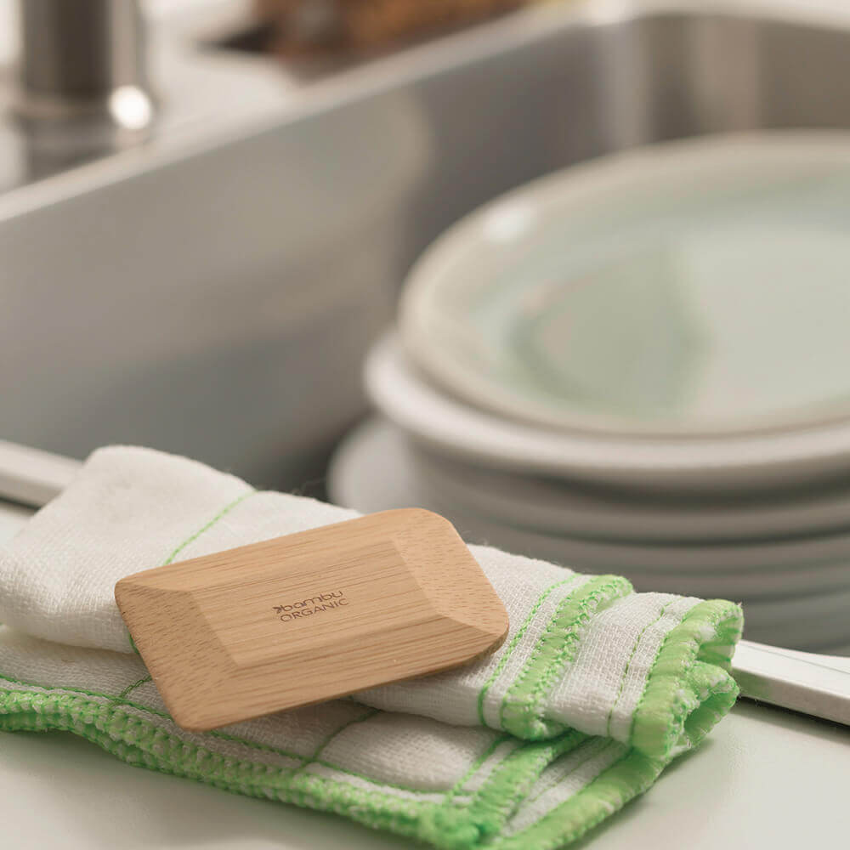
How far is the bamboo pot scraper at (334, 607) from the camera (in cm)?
70.0
